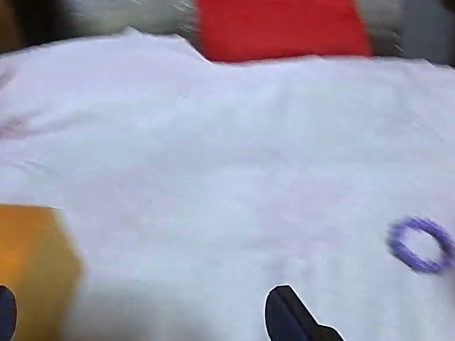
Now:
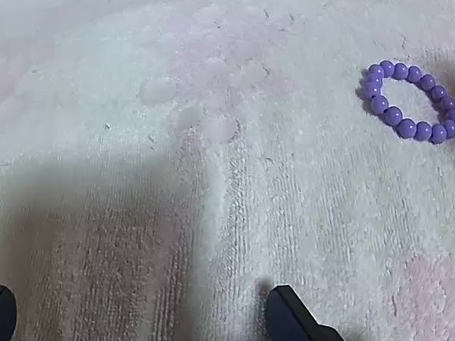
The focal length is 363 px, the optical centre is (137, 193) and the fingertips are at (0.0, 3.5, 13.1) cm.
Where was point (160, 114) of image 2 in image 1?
[256, 256]
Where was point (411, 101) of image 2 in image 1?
[423, 245]
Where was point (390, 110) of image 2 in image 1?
[408, 254]
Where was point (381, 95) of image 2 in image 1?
[402, 243]
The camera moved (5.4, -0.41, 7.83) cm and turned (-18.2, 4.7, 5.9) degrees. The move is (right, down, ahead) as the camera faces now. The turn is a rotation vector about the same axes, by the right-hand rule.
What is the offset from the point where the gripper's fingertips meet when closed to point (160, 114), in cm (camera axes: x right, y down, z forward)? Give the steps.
Match in image 1: (256, 256)
Lens distortion: too large to triangulate
Estimated depth ≈ 18.0 cm
Right of the camera = (x − centre x) × depth / focal length = (160 − 137) × 18.0 / 363 = 1.1 cm
Down from the camera = (y − centre y) × depth / focal length = (114 − 193) × 18.0 / 363 = -3.9 cm
Offset = (right, down, depth) − fingertips = (1.1, -3.9, 18.0) − (0.0, 3.5, 13.1) = (1.1, -7.4, 4.9) cm
Would closing now pinch that exact spot? no
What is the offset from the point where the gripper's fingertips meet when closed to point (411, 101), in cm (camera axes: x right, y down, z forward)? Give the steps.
Match in image 1: (423, 245)
Lens distortion: too large to triangulate
Estimated depth ≈ 14.7 cm
Right of the camera ≈ 14.5 cm
Down from the camera ≈ -4.9 cm
Offset = (right, down, depth) − fingertips = (14.5, -4.9, 14.7) − (0.0, 3.5, 13.1) = (14.5, -8.4, 1.6) cm
Would closing now pinch that exact spot? no
